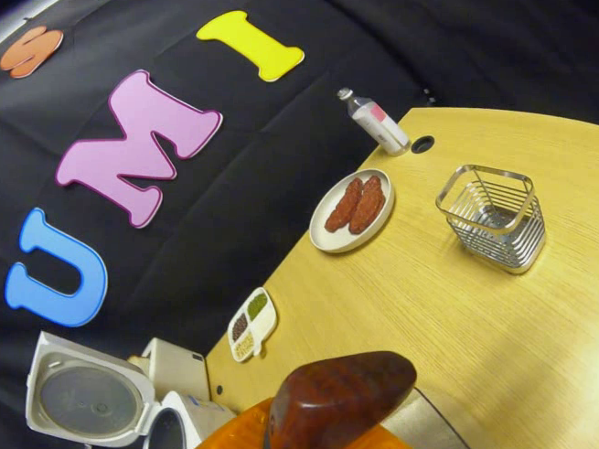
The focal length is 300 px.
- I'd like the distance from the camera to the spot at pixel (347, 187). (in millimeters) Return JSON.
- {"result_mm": 630}
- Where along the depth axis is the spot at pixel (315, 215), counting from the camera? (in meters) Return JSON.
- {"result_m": 0.655}
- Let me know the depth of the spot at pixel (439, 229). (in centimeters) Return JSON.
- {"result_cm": 39.7}
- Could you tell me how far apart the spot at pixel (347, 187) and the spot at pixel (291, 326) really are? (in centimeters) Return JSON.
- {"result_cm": 34.9}
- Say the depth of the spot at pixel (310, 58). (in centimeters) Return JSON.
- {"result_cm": 71.3}
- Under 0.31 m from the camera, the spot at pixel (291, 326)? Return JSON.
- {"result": false}
